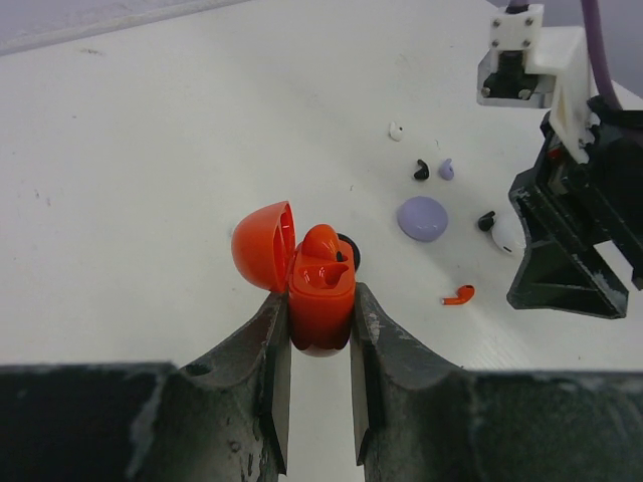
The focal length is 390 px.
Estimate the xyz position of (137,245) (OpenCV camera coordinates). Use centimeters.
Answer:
(-17.3, 0.5, 35.4)

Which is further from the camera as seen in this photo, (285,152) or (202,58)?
(202,58)

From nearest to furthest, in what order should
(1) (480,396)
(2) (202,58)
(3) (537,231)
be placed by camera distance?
(1) (480,396)
(3) (537,231)
(2) (202,58)

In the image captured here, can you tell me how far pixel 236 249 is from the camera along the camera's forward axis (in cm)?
11.7

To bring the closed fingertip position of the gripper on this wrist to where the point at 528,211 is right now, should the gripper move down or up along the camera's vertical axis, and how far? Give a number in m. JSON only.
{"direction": "up", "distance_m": 0.035}

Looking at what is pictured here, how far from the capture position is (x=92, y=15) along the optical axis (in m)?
0.506

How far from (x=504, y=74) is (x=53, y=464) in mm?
222

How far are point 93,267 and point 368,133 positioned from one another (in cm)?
32.5

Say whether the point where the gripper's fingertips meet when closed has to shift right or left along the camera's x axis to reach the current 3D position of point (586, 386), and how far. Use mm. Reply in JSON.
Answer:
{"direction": "right", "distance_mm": 25}

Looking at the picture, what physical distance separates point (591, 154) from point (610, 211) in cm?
3.1

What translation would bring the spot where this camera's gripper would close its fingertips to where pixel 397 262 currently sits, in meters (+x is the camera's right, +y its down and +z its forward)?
(0.069, 0.002, 0.228)

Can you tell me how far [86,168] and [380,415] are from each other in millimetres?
426

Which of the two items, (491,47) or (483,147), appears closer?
(491,47)

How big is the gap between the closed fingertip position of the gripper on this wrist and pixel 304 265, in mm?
28

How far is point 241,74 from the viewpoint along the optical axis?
50.8 centimetres

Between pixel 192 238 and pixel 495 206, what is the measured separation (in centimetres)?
32.2

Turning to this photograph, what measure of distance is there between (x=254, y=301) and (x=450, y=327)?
6.83 inches

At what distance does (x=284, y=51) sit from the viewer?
548 mm

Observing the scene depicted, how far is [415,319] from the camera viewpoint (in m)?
0.347

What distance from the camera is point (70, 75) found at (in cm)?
46.8

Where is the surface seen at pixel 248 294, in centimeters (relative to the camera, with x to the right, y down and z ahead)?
(-6.9, 4.7, 34.1)

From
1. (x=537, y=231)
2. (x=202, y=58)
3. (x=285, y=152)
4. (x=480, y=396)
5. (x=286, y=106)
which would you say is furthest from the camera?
(x=202, y=58)

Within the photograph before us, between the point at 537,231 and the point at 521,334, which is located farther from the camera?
the point at 521,334

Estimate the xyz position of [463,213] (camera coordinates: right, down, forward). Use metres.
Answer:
(0.146, -0.029, 0.422)

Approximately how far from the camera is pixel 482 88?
0.205 meters

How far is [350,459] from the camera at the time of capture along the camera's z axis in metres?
0.280

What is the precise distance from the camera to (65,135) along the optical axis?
416 millimetres
